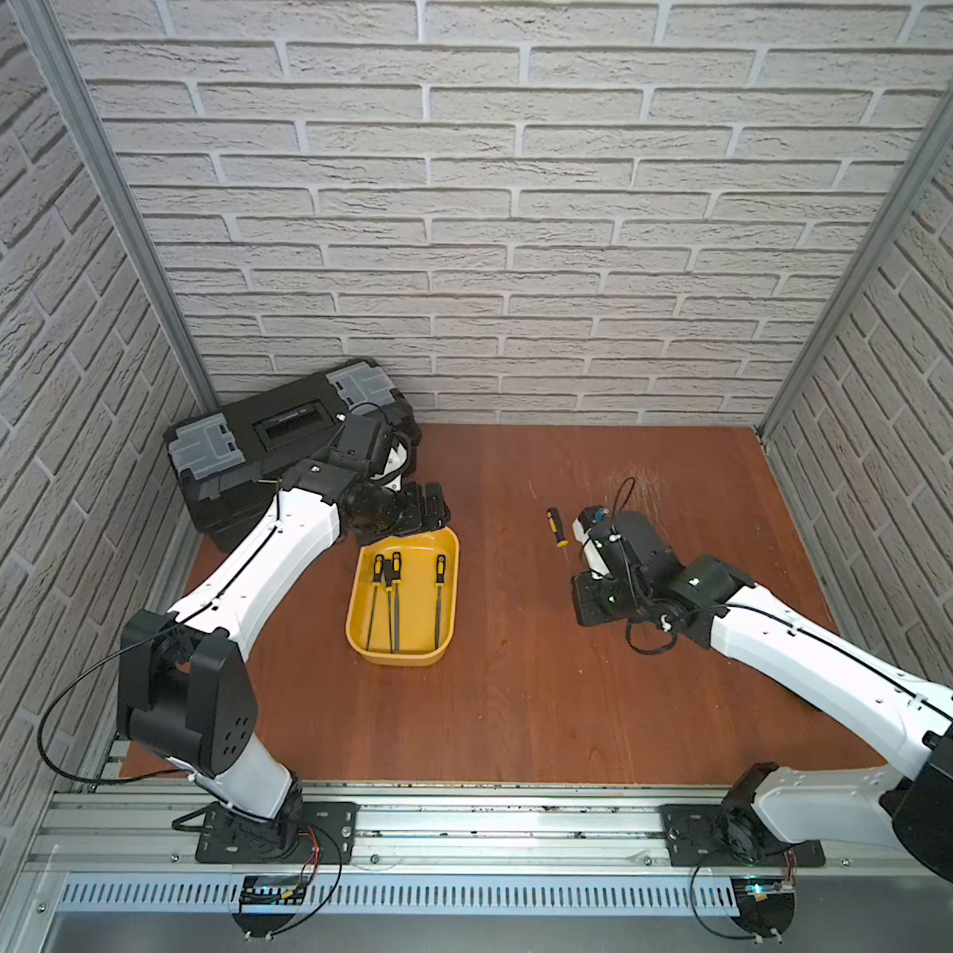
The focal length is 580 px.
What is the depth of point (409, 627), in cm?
94.6
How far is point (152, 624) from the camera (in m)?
0.451
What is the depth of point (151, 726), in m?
0.462
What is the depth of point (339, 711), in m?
0.862
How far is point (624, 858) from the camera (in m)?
0.750
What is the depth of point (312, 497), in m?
0.583
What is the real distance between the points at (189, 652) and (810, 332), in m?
1.147
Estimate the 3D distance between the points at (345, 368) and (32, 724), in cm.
70.8
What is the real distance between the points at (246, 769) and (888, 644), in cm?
96.1
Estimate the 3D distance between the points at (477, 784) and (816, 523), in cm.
80.7
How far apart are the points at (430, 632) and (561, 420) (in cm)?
56.0
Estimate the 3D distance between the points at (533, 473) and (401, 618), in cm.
40.0
